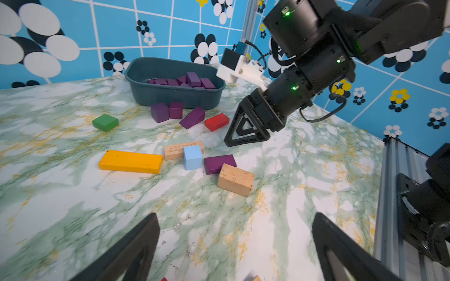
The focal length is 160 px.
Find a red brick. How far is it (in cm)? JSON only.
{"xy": [216, 122], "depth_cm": 39.9}
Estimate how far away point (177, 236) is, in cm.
21.6
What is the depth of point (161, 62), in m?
0.475
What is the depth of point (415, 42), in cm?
15.7
